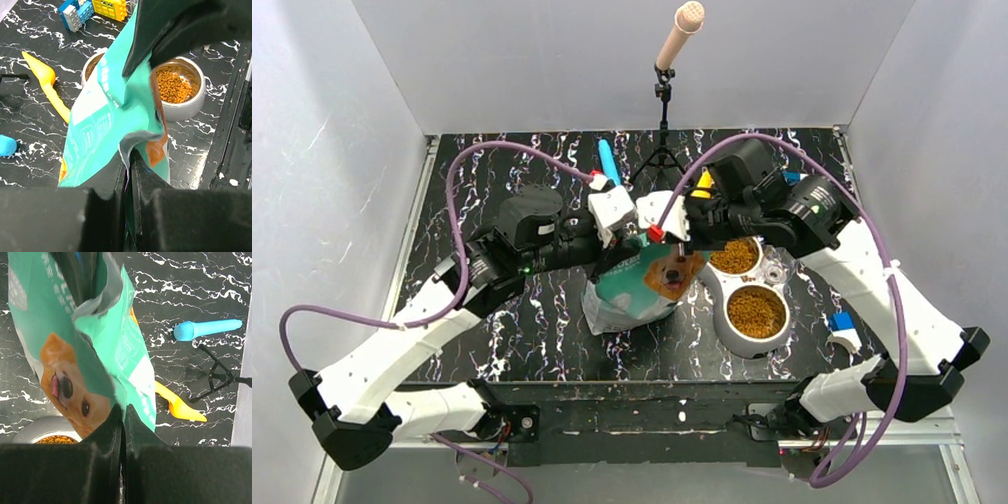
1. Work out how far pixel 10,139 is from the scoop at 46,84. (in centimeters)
15.4
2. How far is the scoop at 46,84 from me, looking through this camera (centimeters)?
50.6
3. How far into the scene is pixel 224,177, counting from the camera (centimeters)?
43.9
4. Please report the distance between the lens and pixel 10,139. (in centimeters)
47.1
